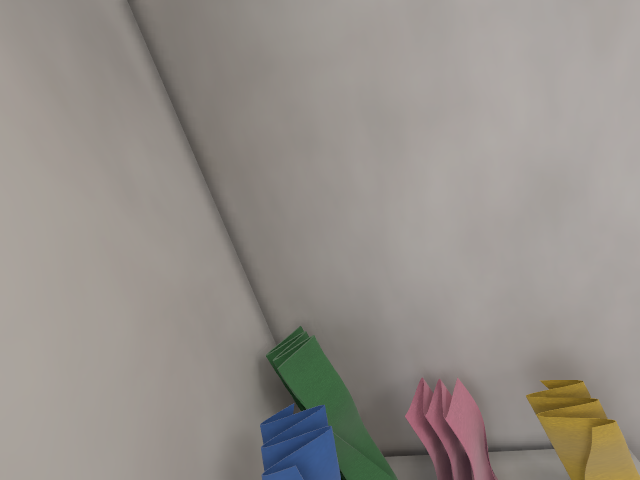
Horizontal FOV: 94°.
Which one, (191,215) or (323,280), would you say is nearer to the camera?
(191,215)

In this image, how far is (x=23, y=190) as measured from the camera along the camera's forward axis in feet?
1.08

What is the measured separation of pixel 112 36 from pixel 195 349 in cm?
54.7

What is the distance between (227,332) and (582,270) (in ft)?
2.25

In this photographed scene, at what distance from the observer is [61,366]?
0.32 m

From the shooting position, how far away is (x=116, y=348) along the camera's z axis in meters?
0.38

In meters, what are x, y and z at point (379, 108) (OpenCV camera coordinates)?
(0.107, -0.237, 0.537)

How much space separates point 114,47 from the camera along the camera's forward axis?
503 mm

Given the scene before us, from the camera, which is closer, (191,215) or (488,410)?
(191,215)

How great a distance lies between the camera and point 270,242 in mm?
667

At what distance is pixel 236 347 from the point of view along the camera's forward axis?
605 mm

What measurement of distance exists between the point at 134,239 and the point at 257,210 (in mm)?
255

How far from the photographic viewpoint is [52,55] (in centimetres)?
39.8

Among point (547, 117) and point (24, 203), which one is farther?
point (547, 117)

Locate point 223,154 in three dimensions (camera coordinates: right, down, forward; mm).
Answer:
(-201, -178, 622)

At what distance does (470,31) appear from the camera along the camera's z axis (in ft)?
1.56

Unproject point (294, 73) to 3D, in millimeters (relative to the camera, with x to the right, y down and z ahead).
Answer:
(-47, -305, 546)

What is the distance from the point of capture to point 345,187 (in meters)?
0.59

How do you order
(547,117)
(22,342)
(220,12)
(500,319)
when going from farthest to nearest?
(500,319) > (220,12) > (547,117) > (22,342)

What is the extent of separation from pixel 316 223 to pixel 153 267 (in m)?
0.31

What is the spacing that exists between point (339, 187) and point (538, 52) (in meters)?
0.38

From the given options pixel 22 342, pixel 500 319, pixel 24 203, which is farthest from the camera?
pixel 500 319

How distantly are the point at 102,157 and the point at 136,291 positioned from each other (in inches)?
7.84
